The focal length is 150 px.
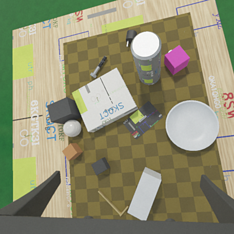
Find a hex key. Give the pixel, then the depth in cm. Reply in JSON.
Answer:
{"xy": [113, 205], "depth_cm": 36.2}

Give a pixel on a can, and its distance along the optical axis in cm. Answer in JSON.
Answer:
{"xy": [147, 56], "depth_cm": 25.4}

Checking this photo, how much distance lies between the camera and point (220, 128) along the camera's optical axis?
1.071 feet

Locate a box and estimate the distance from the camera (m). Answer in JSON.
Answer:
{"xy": [103, 101], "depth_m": 0.374}

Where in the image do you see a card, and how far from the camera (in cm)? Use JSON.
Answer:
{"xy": [142, 120], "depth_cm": 37.4}

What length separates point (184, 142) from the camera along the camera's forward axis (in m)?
0.333

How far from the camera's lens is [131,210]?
301 millimetres

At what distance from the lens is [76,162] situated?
40.5 cm

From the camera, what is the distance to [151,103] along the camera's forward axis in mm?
374

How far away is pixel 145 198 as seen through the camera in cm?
29.7

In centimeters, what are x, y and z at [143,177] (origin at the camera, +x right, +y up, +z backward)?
(5.4, -12.1, -30.3)

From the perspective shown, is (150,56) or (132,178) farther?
(132,178)

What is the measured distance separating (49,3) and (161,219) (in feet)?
5.880

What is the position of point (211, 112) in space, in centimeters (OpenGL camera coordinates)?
(20.7, 1.0, -31.8)

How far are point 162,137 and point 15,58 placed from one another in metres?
0.507

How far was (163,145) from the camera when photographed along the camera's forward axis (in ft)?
1.161

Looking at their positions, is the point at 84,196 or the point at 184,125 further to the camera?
the point at 84,196

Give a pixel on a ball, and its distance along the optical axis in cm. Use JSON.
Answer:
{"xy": [72, 128], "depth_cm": 37.7}

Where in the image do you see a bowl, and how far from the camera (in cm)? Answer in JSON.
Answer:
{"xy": [192, 125], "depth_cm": 33.9}

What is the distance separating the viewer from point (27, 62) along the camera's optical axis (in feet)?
1.618

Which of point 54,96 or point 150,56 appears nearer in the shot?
point 150,56

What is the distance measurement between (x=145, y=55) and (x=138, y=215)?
297 mm

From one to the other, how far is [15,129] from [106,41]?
1.186 feet
